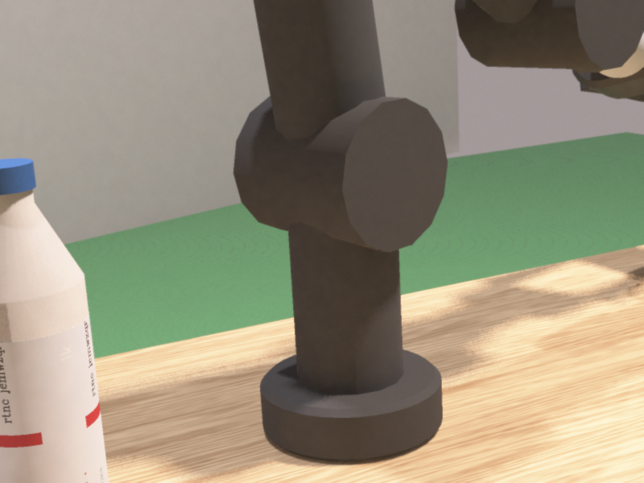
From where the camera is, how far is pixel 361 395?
63.1 centimetres

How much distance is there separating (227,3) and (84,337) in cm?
458.0

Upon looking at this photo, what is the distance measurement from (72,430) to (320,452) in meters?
0.163

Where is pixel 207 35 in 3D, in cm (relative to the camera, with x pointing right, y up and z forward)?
(-54.7, 98.5, 488.0)

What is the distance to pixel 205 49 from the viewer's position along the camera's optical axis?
16.031 ft

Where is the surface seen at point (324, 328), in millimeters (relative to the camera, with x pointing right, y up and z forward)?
(2, -53, 625)

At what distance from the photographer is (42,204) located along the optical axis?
4.425 m

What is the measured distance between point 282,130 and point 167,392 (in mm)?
240

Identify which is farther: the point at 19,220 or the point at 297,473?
the point at 297,473

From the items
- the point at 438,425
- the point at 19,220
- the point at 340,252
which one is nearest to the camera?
the point at 19,220

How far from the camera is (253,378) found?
761 mm

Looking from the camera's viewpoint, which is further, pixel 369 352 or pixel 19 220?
pixel 369 352

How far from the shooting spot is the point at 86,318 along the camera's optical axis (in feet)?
1.734

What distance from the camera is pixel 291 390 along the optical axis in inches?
25.37

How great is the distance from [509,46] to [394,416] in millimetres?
265

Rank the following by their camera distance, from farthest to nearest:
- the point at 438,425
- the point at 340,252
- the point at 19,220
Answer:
the point at 438,425, the point at 340,252, the point at 19,220

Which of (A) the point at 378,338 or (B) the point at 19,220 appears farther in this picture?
(A) the point at 378,338

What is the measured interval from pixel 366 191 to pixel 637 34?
0.248 m

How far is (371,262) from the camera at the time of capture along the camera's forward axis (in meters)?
0.616

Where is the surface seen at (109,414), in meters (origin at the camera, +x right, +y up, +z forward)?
(-0.148, -0.120, 0.711)

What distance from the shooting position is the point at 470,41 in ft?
2.348

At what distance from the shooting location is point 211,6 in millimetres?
4871

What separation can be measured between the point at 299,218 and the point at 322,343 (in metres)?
0.079
